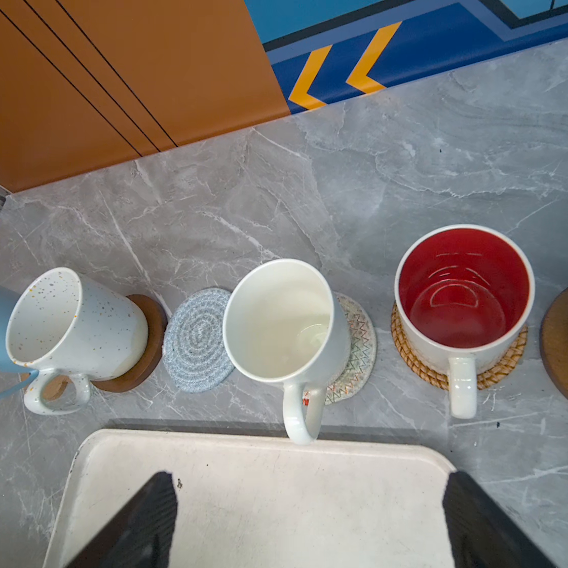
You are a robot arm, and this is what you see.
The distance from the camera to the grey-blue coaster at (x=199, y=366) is 35.9 cm.
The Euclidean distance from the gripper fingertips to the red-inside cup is 23.8 cm.
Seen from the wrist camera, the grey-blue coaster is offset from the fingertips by 11.7 cm left.
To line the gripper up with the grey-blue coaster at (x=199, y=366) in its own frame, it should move 11.7 cm left and 13.7 cm down.
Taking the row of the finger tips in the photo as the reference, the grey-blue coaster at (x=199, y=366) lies above it.
